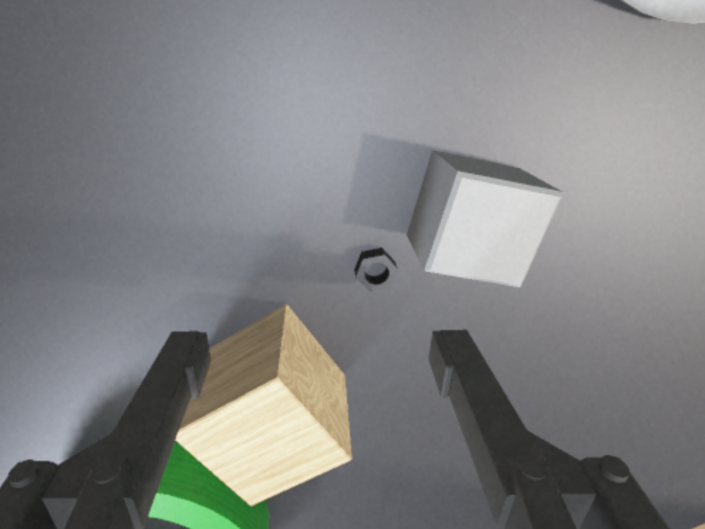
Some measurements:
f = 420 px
Range to the nut seen at column 377, row 279 in centimetres? Return JSON. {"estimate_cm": 14.9}
Does point column 108, row 403 appear deeper in the image than point column 47, row 111? Return JSON. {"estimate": true}
If I'm looking through this camera, how far away is the cube seen at column 269, row 410 in centimetres? Return JSON. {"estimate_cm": 12.3}
What distance separates point column 601, row 377 from the camera in centimetres? Return JSON. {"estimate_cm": 18.2}
Which is farther from the spot the photo was taken from, point column 626, row 414 or point column 131, row 353? Return JSON. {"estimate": "point column 626, row 414"}
What is the distance between the cube seen at column 269, row 410 and the nut seen at column 377, row 279, measured point to point in centimetres? Return JSON. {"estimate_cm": 5.7}
